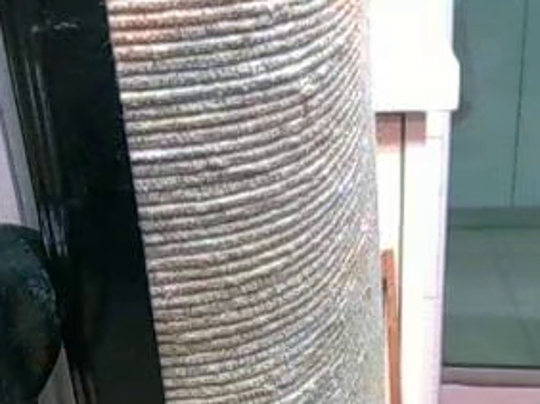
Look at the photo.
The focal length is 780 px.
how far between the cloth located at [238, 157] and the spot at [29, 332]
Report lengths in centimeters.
About 3.2 cm
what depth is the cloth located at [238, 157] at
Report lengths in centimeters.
About 8.8 cm
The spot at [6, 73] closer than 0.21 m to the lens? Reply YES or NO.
YES
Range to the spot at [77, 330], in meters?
About 0.091 m
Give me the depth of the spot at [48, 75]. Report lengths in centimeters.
About 8.0 cm
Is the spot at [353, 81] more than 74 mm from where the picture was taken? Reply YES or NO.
YES
